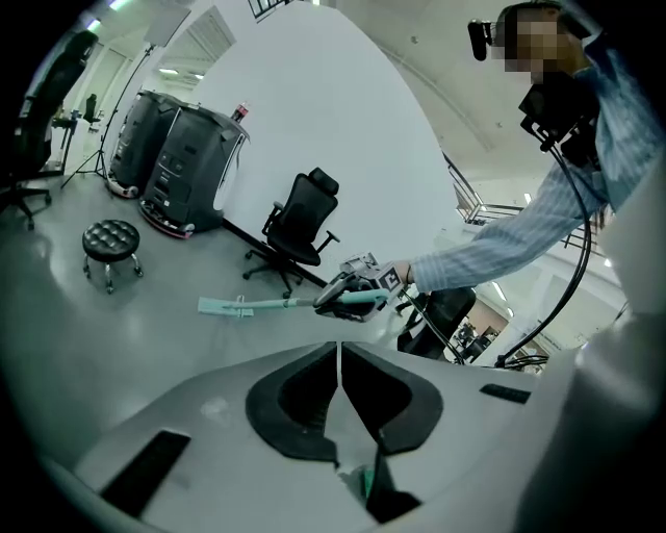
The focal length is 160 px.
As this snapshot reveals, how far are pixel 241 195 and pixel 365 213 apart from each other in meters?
1.449

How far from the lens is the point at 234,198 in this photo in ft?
5.075

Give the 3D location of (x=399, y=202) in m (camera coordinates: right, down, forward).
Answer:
(0.767, -0.769, 1.752)

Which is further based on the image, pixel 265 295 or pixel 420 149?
pixel 420 149

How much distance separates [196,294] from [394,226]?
2055mm

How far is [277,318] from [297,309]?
0.258 m

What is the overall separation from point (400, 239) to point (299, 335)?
1.634 metres

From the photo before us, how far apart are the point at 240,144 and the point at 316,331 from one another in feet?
6.012

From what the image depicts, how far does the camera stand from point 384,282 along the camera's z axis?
0.298 meters

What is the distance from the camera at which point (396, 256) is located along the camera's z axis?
2.026 meters

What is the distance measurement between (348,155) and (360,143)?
0.671ft

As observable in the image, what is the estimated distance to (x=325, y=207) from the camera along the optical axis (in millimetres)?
1630

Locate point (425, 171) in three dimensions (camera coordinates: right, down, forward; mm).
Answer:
(1102, -1170, 1615)

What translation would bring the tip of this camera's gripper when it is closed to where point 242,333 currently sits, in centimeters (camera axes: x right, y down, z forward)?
(-56.6, 35.6, 71.7)

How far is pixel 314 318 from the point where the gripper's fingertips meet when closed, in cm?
139.9

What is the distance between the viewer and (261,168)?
1.453 m

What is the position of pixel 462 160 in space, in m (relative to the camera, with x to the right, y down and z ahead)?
(4.640, -3.853, 4.170)

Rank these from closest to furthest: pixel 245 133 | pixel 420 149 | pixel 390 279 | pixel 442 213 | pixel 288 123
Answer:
1. pixel 390 279
2. pixel 245 133
3. pixel 288 123
4. pixel 420 149
5. pixel 442 213

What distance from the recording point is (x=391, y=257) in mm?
2023

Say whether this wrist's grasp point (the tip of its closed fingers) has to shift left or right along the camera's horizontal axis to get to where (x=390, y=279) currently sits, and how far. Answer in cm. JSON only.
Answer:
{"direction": "right", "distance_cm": 10.2}

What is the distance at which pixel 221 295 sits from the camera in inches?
36.97

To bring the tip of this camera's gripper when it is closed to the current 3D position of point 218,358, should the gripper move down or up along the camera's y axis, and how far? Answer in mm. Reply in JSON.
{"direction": "down", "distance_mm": 405}

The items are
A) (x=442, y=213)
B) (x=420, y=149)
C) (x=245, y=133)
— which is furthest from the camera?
(x=442, y=213)

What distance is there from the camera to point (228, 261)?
4.146 ft

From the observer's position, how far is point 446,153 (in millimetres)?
4525

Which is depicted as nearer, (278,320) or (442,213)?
(278,320)

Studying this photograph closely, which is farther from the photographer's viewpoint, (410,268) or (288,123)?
(288,123)
